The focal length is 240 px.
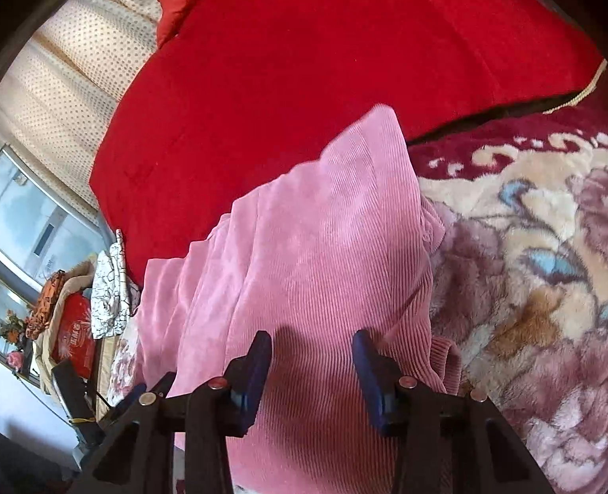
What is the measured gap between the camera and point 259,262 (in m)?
0.178

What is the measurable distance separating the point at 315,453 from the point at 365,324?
6.9 cm

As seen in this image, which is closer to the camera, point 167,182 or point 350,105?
point 350,105

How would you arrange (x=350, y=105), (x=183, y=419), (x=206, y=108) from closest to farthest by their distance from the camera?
(x=183, y=419) → (x=350, y=105) → (x=206, y=108)

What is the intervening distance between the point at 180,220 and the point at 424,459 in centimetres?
55.9

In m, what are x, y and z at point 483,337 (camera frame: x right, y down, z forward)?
(0.103, 0.049, 0.104)

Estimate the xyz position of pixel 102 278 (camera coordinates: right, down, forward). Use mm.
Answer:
(-733, 89, 657)

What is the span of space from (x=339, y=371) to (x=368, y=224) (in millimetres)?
84

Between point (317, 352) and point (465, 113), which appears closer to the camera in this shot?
point (317, 352)

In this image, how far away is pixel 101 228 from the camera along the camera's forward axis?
2.984 ft

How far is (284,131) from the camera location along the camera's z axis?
0.343 meters

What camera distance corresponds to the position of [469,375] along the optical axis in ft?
0.318

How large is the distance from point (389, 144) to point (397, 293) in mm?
108

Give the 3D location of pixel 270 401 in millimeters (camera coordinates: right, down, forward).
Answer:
(-18, 81, 109)

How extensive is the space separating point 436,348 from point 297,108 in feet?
1.143

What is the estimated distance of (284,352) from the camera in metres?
0.125

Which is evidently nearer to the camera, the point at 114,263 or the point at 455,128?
the point at 455,128

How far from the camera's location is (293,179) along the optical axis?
0.716ft

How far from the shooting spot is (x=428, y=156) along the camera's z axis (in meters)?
0.227

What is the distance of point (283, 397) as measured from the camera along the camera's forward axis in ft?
0.354

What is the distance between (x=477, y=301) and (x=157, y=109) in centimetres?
64.2

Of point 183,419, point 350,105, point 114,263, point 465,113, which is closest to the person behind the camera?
point 183,419

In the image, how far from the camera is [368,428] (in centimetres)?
7.8
